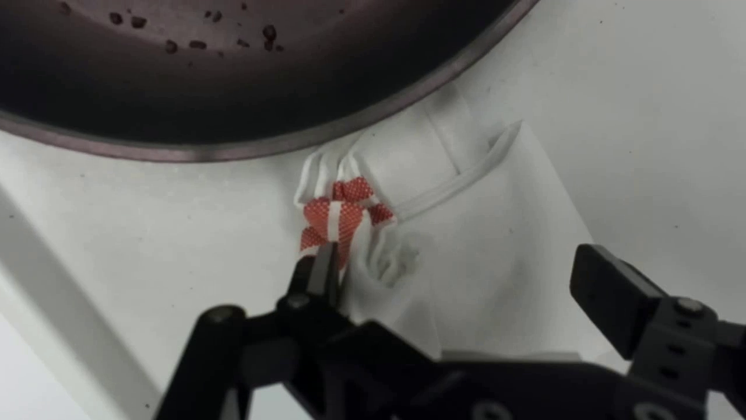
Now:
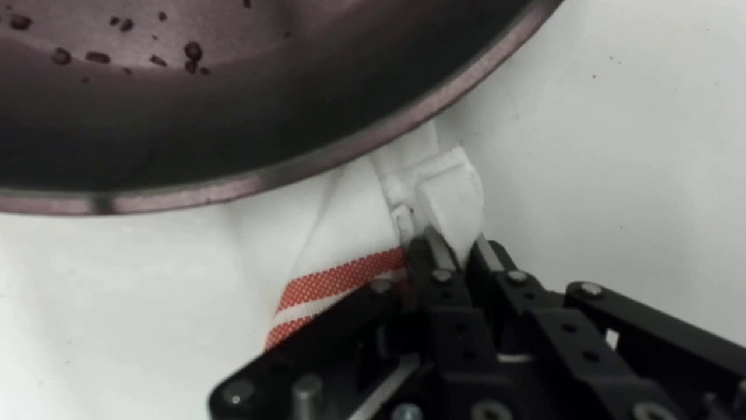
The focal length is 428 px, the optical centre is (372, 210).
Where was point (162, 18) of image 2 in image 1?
[243, 8]
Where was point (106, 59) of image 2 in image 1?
[203, 46]
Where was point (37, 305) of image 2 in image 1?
[166, 244]
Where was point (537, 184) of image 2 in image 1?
[555, 120]
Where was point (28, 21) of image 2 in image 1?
[144, 20]
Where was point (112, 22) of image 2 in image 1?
[206, 15]
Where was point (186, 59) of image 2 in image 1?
[264, 40]
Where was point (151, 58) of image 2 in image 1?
[238, 41]
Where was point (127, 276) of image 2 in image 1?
[231, 217]
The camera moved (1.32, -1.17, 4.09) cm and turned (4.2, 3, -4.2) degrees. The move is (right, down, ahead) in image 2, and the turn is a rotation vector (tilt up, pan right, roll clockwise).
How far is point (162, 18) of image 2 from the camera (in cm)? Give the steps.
Same point in image 1: (243, 8)
Lens distortion: small
Without the rotation = (243, 8) rotated by (-4.2, -3, 4.2) degrees = (237, 33)
Parallax in x = 237 − 162 = 75 px
Pixels from centre = 237 − 372 = -135 px
Depth = (focal length × move right − pixels from centre × move ahead) / parallax = (428 × 1.32 − (-135) × 4.09) / 75 = (564.96 − (-552.15)) / 75 = 1117.11 / 75 = 14.9 cm
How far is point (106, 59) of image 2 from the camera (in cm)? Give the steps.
Same point in image 1: (203, 46)
Lens distortion: small
Without the rotation = (203, 46) rotated by (-4.2, -3, 4.2) degrees = (193, 65)
Parallax in x = 193 − 106 = 87 px
Pixels from centre = 193 − 372 = -179 px
Depth = (focal length × move right − pixels from centre × move ahead) / parallax = (428 × 1.32 − (-179) × 4.09) / 87 = (564.96 − (-732.11)) / 87 = 1297.07 / 87 = 14.9 cm
